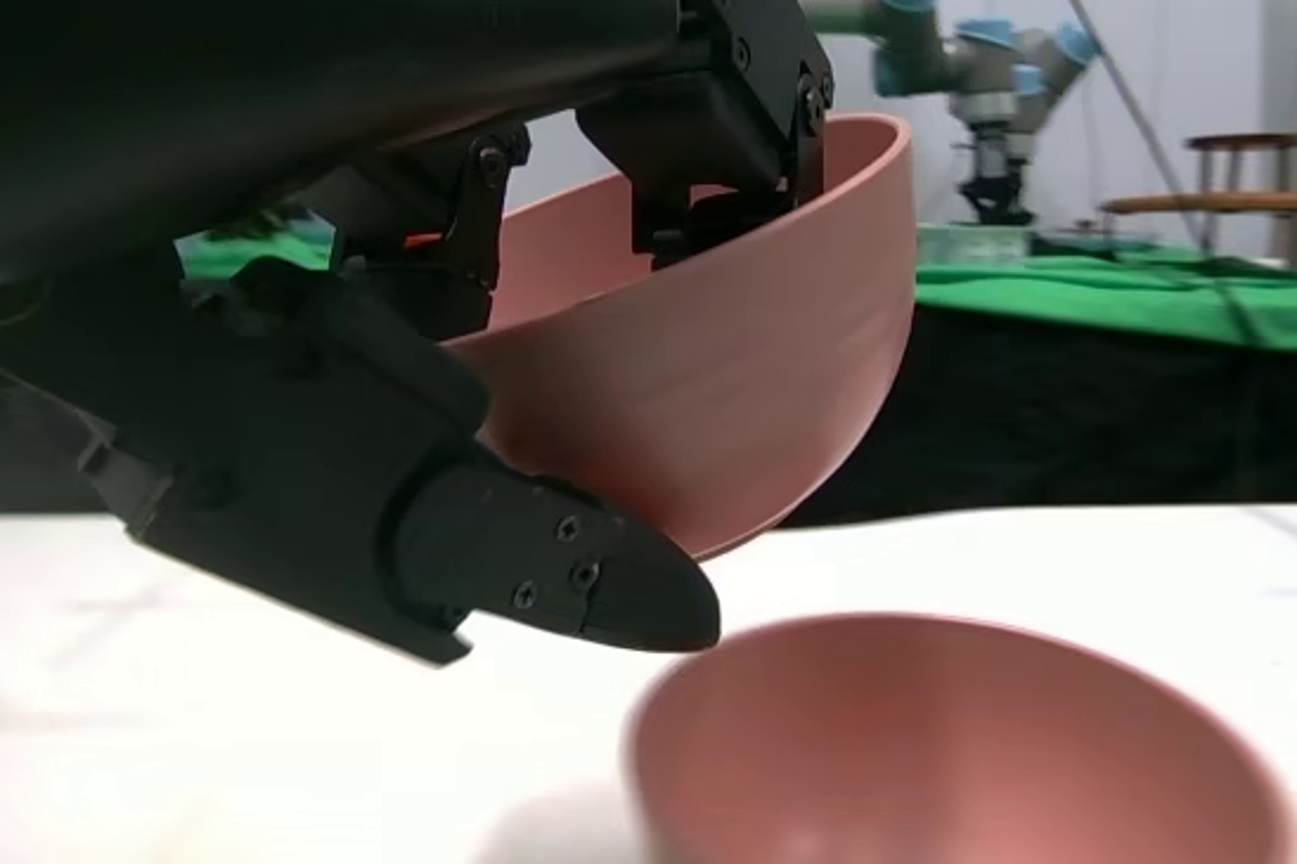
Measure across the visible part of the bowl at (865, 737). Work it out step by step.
Real size ≈ 12.8 cm
Edge pixels: (630, 740), (1239, 740)
Size in pixels = 1239 − 630 = 609 px
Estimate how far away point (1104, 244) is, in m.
1.286
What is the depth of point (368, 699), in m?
0.314
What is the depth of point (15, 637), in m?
0.356
